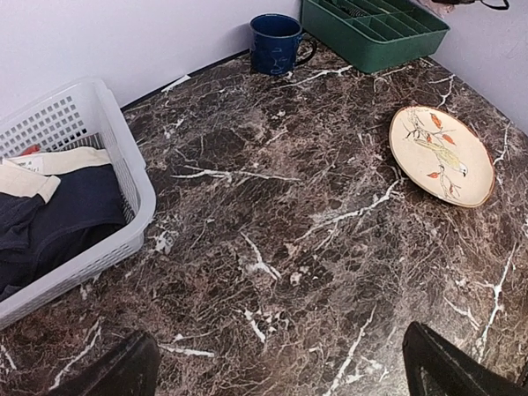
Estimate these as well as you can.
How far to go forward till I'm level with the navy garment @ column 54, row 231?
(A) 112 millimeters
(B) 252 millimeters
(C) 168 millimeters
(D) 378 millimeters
(C) 168 millimeters
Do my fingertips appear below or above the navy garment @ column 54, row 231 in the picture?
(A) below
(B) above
(A) below
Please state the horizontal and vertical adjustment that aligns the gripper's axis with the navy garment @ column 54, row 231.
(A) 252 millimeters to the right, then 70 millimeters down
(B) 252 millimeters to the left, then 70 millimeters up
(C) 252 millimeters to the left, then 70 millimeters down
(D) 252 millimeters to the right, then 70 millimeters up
(C) 252 millimeters to the left, then 70 millimeters down
